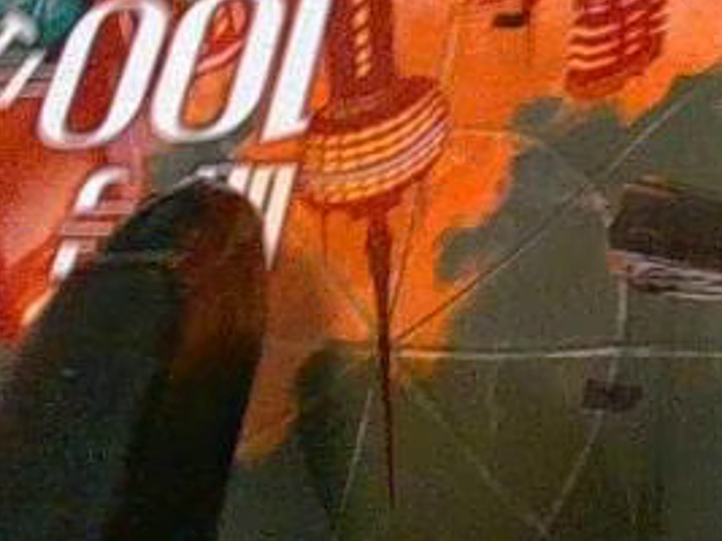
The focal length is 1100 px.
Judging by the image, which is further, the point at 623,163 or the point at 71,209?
the point at 71,209

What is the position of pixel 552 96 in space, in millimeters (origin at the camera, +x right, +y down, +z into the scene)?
(20, -18, 112)

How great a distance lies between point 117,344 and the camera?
0.074 meters

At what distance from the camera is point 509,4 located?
119 mm

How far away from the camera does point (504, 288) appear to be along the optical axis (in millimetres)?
107

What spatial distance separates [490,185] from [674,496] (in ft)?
0.120

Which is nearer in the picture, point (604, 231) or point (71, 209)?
point (604, 231)

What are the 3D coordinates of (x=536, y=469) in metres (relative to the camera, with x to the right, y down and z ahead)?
(0.016, 0.018, 0.099)

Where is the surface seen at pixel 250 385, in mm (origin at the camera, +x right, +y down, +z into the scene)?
(-10, 10, 105)

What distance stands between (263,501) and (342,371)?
0.014 meters

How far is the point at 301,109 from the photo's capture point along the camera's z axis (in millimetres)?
127

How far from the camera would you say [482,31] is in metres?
0.119

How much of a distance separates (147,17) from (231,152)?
1.07 inches

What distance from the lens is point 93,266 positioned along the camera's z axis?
0.088 m

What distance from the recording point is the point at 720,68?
104mm

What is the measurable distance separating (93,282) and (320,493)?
3.4 cm

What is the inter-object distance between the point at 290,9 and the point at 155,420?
0.076 metres

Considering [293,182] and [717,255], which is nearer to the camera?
[717,255]

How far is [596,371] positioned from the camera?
0.099 meters

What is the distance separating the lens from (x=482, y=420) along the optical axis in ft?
0.338

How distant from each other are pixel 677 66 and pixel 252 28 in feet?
0.179
